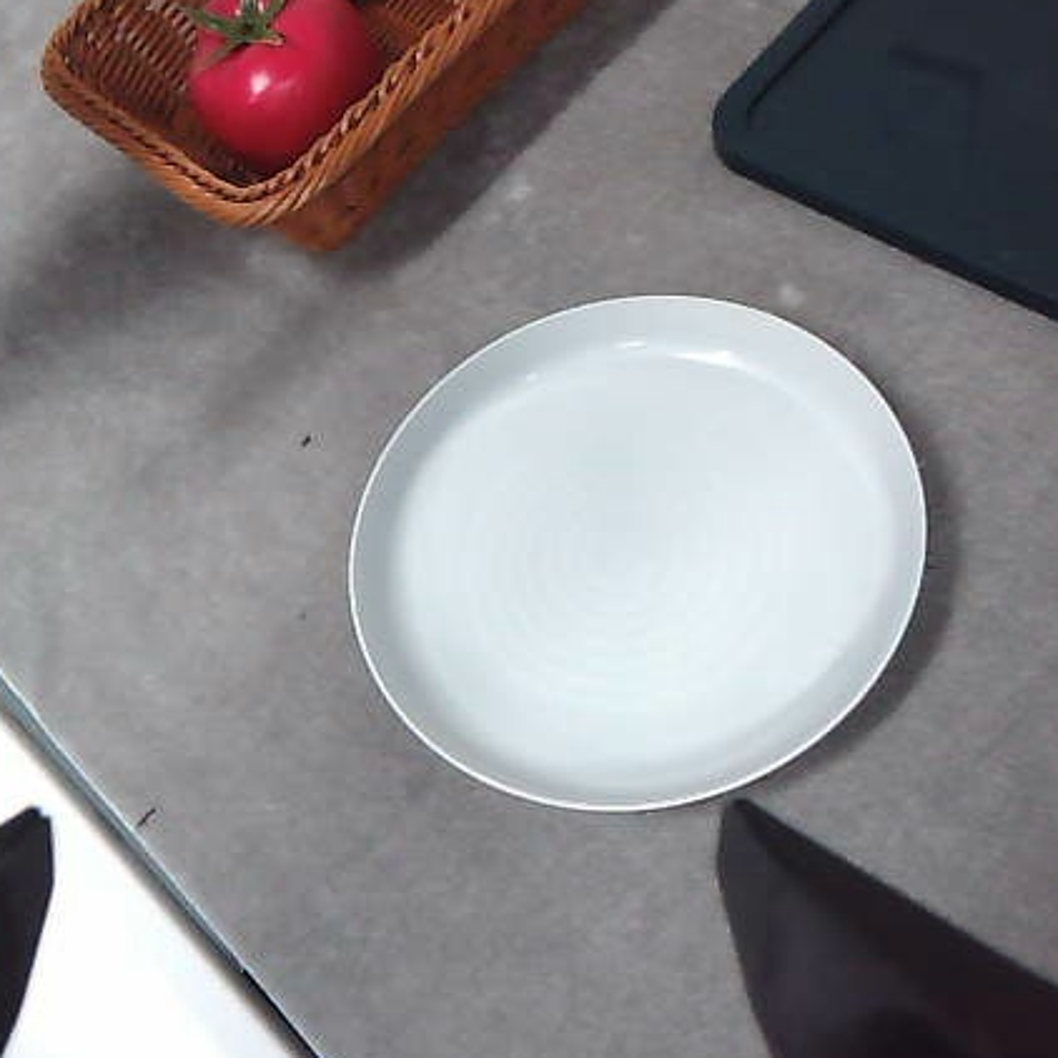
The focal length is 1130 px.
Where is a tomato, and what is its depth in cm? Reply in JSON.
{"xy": [284, 56], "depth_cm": 44.8}
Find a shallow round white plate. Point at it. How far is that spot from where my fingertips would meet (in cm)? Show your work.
Where the fingertips would meet: at (395, 839), depth ≈ 12.3 cm
Shallow round white plate: at (635, 552), depth ≈ 38.0 cm
Forward = object depth − fingertip depth = 38.0 − 12.3 = 25.7 cm
Right of the fingertips ≈ 8.3 cm
Down from the fingertips ≈ -3.5 cm
Distance = √(forward² + right² + down²) = √(25.7² + 8.3² + (-3.5)²) = 27.2 cm
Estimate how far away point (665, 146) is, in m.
0.450
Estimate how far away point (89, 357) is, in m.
0.520
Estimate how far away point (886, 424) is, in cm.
35.5
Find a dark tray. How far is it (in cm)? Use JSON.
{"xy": [971, 114], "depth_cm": 40.2}
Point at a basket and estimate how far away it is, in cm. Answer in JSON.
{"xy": [452, 31], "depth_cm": 43.2}
